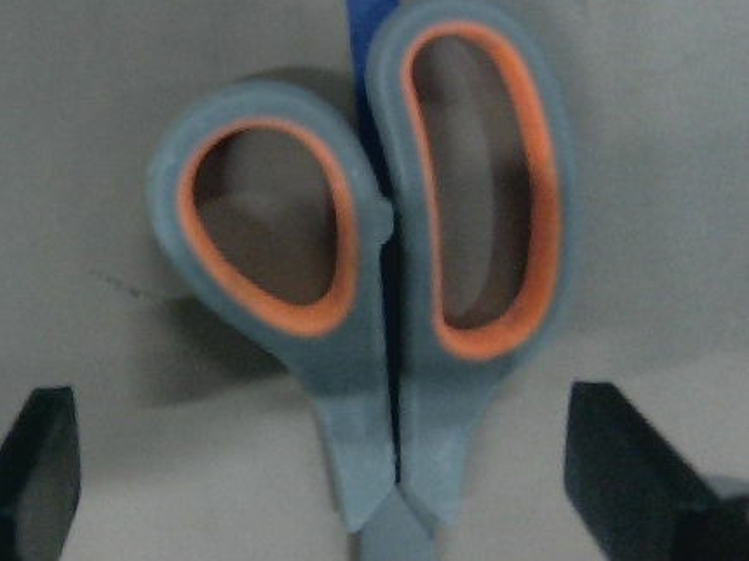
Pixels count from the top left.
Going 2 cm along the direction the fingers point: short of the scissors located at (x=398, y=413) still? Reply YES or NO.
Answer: NO.
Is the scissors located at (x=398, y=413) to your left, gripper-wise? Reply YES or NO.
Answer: NO.
